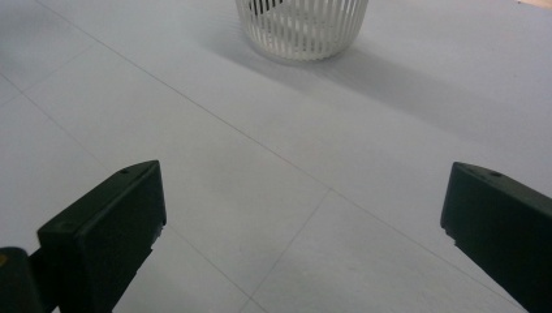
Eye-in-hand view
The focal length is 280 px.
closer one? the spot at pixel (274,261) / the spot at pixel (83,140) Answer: the spot at pixel (274,261)
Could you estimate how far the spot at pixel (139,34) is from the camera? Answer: 31.7 cm
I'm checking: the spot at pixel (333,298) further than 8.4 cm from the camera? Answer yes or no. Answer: yes
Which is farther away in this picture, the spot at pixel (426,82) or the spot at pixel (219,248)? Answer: the spot at pixel (426,82)
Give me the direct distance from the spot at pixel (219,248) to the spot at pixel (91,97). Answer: 20.1 cm
